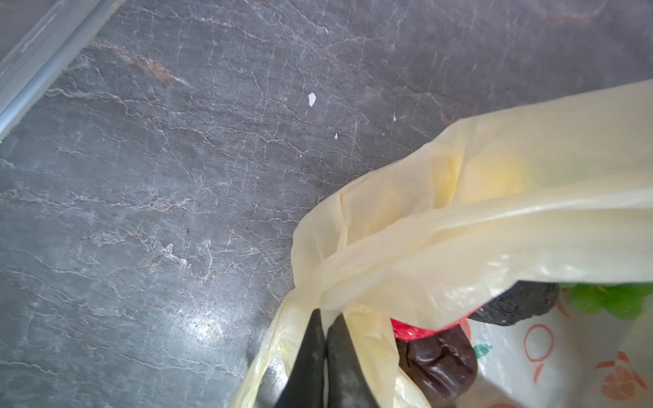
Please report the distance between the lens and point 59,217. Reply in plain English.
Its depth is about 0.15 m.

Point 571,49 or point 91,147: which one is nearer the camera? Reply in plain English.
Point 91,147 is closest.

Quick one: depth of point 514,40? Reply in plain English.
I'd say 0.22 m.

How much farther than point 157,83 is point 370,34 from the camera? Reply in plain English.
Point 370,34 is 0.03 m farther back.

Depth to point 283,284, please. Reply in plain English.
The depth is 0.17 m.

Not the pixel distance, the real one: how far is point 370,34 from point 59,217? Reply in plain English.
Somewhere around 0.26 m.

